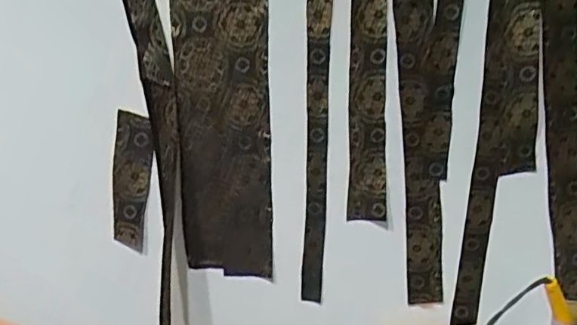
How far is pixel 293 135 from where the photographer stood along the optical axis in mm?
718

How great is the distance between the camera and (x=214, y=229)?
0.74m

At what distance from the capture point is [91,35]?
71.5 centimetres

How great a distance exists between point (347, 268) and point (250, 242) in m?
0.13

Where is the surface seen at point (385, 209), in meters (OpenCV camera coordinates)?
(0.120, 0.058, 0.725)

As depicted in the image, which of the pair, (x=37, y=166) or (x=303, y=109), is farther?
(x=37, y=166)

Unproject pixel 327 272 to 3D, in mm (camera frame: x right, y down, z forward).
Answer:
(52, 146, 779)

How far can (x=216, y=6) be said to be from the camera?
68.1cm

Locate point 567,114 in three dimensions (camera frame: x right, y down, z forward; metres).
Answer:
(0.332, -0.057, 0.698)

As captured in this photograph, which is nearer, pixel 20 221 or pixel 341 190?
pixel 341 190

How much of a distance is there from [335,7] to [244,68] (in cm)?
12.9

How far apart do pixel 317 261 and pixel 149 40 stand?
0.34 m

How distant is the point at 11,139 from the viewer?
817mm

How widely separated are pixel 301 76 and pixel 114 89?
22.9 centimetres

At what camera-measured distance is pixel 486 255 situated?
758 mm

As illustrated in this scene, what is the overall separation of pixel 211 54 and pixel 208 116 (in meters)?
0.07

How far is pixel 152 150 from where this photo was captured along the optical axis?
726mm

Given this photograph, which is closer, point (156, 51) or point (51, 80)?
point (156, 51)

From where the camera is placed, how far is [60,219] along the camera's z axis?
31.56 inches

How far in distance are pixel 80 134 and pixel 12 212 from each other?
0.17m

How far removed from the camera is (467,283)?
2.521 ft
